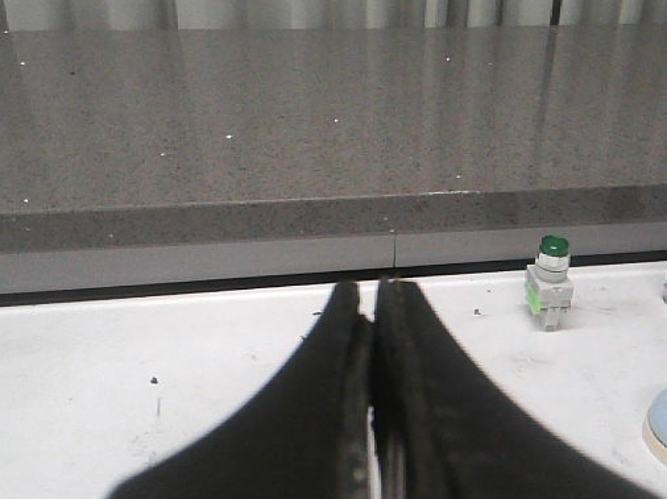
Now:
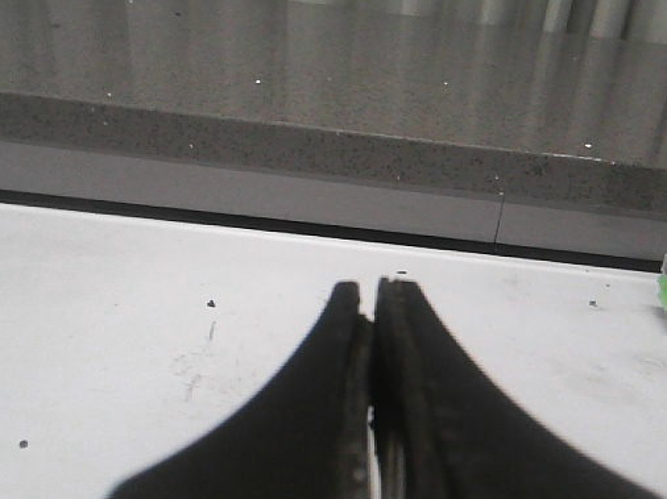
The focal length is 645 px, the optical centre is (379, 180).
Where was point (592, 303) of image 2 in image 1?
[476, 311]
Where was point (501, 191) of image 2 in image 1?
[391, 228]
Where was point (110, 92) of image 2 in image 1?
[26, 198]
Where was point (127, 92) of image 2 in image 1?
[41, 194]
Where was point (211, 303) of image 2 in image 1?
[154, 380]
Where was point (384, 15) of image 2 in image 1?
[275, 33]
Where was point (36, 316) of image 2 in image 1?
[2, 425]
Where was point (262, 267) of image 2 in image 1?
[194, 334]
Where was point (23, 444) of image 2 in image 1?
out of view
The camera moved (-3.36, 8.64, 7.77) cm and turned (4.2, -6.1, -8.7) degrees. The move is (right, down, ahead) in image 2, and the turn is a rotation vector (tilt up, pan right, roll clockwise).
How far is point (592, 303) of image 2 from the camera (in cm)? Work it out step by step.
Same point in image 1: (476, 311)
Lens distortion: small
Corrected for the turn = (476, 311) rotated by (-4.2, 6.1, 8.7) degrees = (524, 383)
Disparity in y = 383 - 303 = 80 px
Pixels from centre = 383 - 180 = 203 px
Depth = (focal length * move down - pixels from centre * move ahead) / disparity = (645 * 8.64 - 203 * 7.77) / 80 = (5572.8 - 1577.31) / 80 = 3995.49 / 80 = 49.9 cm
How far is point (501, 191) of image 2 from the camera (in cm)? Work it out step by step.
Same point in image 1: (391, 228)
Lens distortion: small
Corrected for the turn = (391, 228) rotated by (-4.2, 6.1, 8.7) degrees = (449, 283)
Disparity in y = 283 - 191 = 92 px
Pixels from centre = 283 - 180 = 103 px
Depth = (focal length * move down - pixels from centre * move ahead) / disparity = (645 * 8.64 - 103 * 7.77) / 92 = (5572.8 - 800.31) / 92 = 4772.49 / 92 = 51.9 cm
